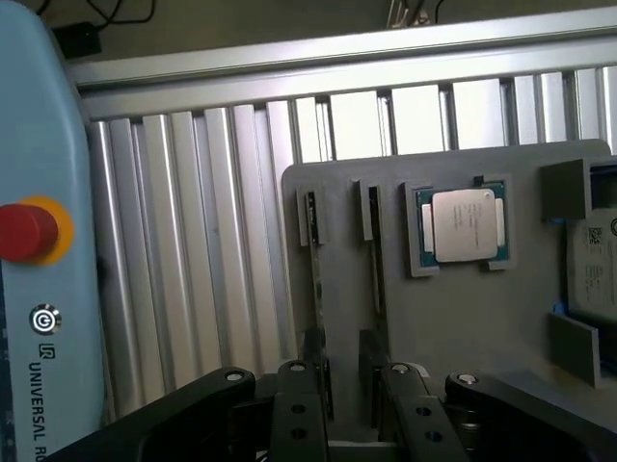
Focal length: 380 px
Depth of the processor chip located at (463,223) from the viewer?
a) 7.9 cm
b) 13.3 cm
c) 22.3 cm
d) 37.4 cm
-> c
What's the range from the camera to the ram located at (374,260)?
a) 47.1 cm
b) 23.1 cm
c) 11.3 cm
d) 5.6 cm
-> b
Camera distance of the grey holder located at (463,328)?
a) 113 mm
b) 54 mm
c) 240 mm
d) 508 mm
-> c
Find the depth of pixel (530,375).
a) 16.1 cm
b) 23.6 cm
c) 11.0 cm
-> b
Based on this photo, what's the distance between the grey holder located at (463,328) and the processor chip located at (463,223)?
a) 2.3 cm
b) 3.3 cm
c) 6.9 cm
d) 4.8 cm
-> c
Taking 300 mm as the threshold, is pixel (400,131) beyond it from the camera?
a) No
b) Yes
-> a
